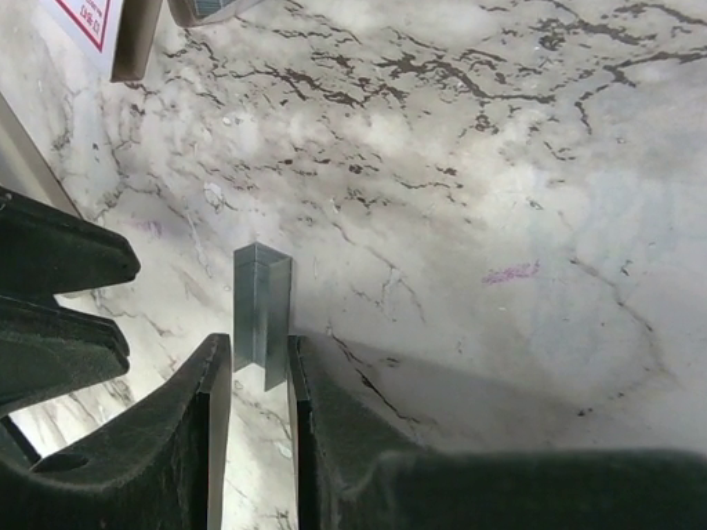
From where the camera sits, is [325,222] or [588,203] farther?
[325,222]

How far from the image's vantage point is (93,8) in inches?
5.96

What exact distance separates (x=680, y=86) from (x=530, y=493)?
7.4cm

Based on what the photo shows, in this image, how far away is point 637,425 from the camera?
10.4cm

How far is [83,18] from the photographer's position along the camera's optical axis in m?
0.156

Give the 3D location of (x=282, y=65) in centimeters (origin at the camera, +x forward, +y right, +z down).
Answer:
(13.1, -1.6, -4.4)

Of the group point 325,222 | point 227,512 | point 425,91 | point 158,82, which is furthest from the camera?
point 227,512

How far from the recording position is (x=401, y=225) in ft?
0.402

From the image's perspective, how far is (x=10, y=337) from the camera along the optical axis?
114mm

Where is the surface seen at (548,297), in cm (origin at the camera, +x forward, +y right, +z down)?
(10.7, 3.3, 0.6)

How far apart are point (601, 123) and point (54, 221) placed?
0.116m

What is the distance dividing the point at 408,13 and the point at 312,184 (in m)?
0.042

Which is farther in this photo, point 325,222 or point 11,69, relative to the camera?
point 11,69

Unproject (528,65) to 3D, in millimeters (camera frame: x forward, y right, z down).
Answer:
(99, 27, -32)

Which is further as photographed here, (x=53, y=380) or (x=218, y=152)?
(x=218, y=152)

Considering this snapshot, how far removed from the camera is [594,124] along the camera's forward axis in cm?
9.5

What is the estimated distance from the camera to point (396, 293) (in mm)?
128

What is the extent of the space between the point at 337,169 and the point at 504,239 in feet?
0.129

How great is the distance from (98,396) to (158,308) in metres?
0.082

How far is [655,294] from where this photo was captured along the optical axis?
9.7cm

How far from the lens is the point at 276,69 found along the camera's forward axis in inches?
5.21

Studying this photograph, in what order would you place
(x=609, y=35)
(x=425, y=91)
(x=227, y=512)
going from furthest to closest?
(x=227, y=512) → (x=425, y=91) → (x=609, y=35)

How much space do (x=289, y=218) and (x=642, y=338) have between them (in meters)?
0.078
